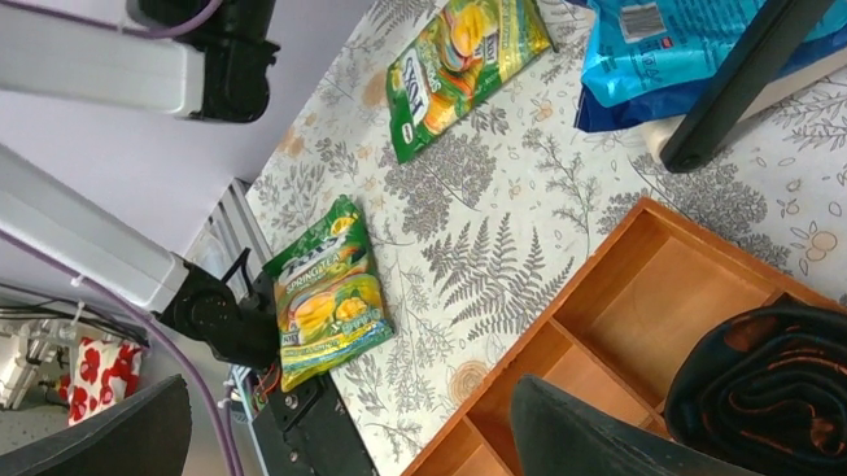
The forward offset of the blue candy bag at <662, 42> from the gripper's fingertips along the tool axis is 23 cm.
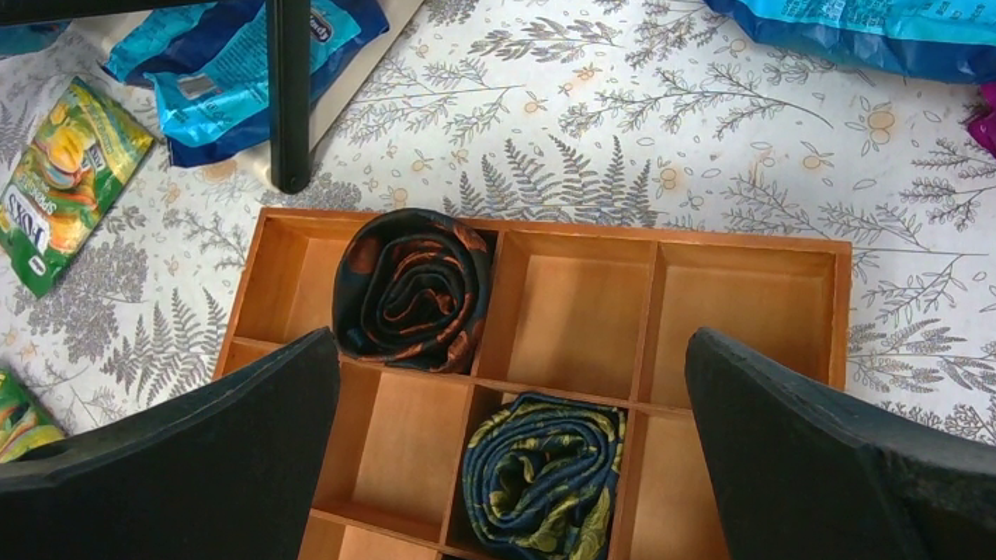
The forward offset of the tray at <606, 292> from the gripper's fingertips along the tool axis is 13 cm.
